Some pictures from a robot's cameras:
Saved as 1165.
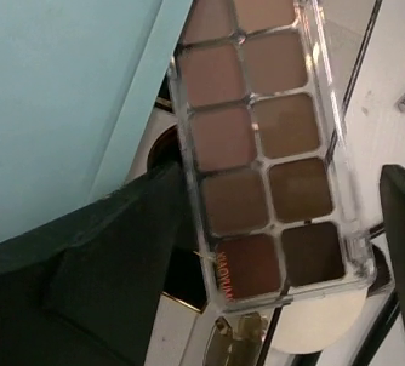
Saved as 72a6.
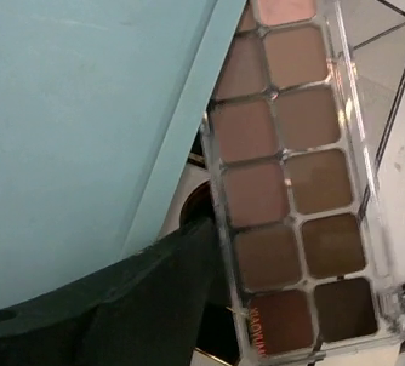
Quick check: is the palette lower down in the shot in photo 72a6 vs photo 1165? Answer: Yes
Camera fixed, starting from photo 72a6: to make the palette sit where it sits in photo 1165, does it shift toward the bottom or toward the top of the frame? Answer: Toward the top
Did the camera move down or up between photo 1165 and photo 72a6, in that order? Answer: Up
